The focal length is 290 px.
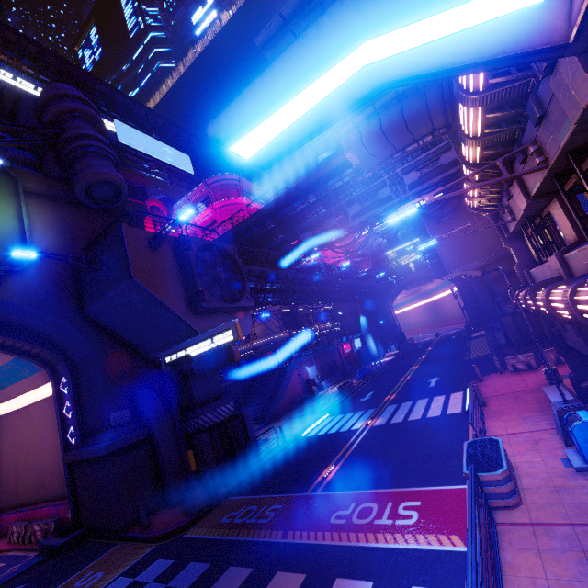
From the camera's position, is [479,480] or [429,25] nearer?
[429,25]

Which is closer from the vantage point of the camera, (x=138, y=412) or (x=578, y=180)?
(x=578, y=180)

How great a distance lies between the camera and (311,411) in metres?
26.2

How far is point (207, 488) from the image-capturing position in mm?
15039

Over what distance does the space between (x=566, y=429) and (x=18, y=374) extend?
91.9 feet

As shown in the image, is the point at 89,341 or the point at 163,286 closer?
the point at 163,286

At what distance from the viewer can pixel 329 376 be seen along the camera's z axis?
131ft

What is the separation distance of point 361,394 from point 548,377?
18990 millimetres

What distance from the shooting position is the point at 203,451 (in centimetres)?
1520

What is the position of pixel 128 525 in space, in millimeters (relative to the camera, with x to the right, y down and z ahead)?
(-7659, 10714, 13578)

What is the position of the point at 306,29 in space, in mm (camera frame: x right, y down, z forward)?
(43, -918, 1021)

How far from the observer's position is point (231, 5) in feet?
21.0

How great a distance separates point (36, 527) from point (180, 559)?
1258cm

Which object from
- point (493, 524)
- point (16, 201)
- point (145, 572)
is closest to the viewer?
point (493, 524)

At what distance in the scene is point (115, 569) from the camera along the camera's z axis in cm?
1079

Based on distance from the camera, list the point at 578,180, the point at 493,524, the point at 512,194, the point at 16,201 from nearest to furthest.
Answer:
1. the point at 578,180
2. the point at 493,524
3. the point at 512,194
4. the point at 16,201

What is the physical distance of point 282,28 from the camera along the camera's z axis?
717 centimetres

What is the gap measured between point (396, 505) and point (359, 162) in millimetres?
13567

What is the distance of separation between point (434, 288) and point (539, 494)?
7280cm

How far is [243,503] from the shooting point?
1276 cm

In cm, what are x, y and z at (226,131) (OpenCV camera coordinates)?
(-28, -67, 121)

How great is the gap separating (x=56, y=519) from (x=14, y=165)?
62.9 feet

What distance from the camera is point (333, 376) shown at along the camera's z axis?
3966cm
